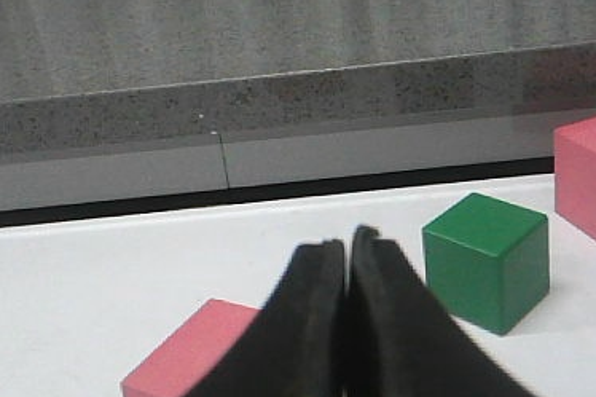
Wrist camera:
The width across the green cube at (488,243) works out to 2.5 inches.
